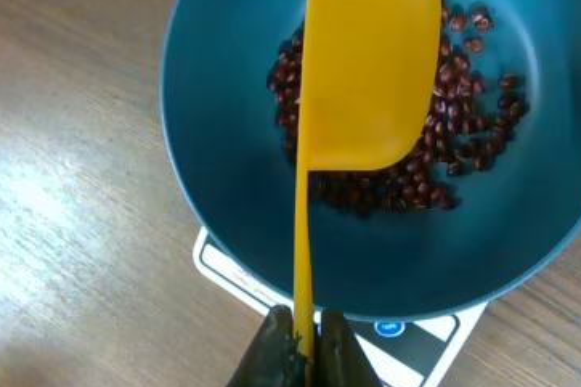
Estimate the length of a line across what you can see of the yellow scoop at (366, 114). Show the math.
Actual size ≈ 3.1 cm
Opposite edges: (301, 108), (424, 120)
Size in pixels = sqrt((424 - 301)^2 + (120 - 108)^2) = 124 px
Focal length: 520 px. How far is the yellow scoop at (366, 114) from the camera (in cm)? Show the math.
Depth = focal length * actual size / size in pixels = 520 * 3.1 / 124 = 13.0 cm
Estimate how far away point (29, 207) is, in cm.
37.0
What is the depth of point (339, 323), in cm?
8.4
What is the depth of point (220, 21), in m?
0.225
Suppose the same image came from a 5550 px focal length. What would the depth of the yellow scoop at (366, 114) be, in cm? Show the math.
Depth = focal length * actual size / size in pixels = 5550 * 3.1 / 124 = 138.8 cm
